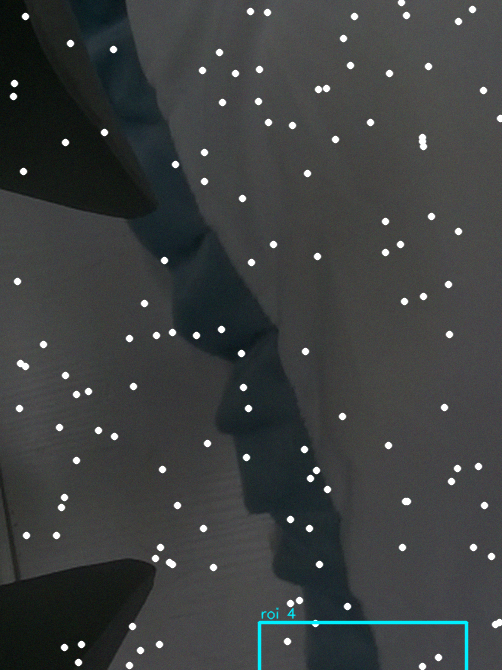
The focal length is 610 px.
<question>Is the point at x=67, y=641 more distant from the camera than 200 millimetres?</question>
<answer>No</answer>
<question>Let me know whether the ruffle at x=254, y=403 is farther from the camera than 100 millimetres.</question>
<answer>Yes</answer>
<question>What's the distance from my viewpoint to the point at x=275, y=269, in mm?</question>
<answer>320</answer>
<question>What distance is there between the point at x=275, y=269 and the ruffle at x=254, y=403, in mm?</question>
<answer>72</answer>
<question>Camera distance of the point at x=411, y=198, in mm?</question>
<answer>329</answer>
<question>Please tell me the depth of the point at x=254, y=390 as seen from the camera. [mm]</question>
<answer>298</answer>
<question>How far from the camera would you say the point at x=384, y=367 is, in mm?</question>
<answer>317</answer>
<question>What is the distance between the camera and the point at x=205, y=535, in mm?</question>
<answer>307</answer>
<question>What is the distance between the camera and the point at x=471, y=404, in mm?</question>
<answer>316</answer>
